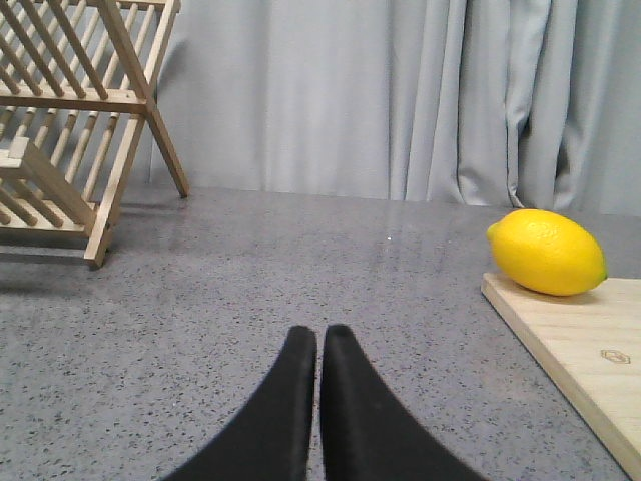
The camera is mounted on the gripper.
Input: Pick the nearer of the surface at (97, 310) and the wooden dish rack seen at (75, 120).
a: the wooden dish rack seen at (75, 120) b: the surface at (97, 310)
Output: b: the surface at (97, 310)
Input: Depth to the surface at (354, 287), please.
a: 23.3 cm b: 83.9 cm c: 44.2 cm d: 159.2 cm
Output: c: 44.2 cm
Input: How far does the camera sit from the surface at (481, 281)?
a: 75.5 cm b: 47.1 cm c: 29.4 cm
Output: b: 47.1 cm
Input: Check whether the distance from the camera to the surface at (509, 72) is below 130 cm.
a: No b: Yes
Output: b: Yes
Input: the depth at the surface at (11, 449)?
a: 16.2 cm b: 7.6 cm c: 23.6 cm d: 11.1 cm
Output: c: 23.6 cm
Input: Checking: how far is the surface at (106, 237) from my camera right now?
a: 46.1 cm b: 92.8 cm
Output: a: 46.1 cm
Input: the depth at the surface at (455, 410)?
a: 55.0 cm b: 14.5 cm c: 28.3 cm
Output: c: 28.3 cm
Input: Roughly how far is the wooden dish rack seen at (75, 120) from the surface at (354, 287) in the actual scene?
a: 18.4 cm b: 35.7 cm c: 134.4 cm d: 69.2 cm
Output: b: 35.7 cm
